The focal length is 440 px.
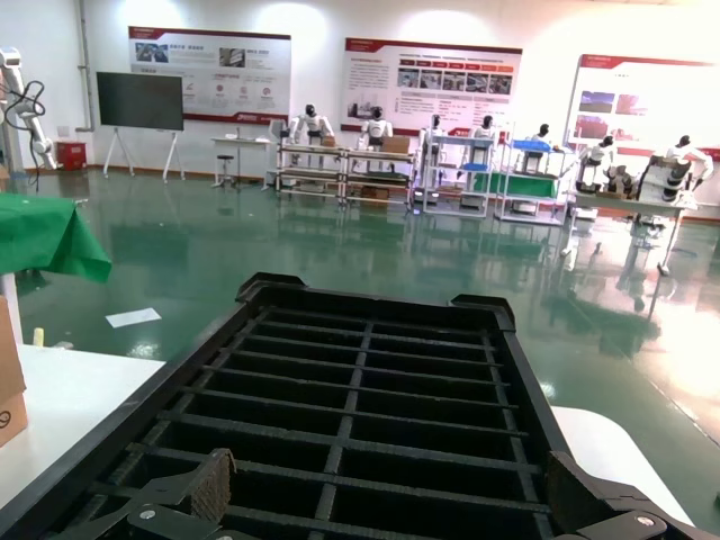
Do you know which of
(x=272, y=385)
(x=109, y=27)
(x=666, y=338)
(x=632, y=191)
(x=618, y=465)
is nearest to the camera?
(x=272, y=385)

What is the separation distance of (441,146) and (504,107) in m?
1.064

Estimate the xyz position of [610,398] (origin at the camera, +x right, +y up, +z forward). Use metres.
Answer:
(1.189, -0.604, 2.096)

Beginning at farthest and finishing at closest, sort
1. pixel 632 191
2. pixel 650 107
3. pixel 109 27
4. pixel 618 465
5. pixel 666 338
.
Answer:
1. pixel 109 27
2. pixel 650 107
3. pixel 632 191
4. pixel 666 338
5. pixel 618 465

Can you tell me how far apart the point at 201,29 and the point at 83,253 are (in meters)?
5.647

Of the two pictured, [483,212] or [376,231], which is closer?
[376,231]

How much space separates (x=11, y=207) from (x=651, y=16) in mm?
7088

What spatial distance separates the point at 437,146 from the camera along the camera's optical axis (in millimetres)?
5946

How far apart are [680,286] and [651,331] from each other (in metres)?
1.383

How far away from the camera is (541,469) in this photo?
32.0cm

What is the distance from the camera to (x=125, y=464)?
30.7 centimetres

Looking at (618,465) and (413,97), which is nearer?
(618,465)

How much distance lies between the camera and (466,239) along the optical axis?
491.0 cm

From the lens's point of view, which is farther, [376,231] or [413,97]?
[413,97]

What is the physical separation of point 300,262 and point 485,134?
149.37 inches

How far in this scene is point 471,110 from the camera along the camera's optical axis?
20.204 feet

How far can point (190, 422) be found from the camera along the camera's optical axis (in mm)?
352

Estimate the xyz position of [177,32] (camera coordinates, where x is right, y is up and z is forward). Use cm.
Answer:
(-266.1, 346.3, 627.1)

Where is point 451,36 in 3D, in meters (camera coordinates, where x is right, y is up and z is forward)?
(1.216, 3.220, 5.961)

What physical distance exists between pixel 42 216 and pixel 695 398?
304.9cm

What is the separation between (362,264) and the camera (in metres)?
3.701

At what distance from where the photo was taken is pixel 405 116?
20.618ft

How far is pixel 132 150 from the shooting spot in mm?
6669
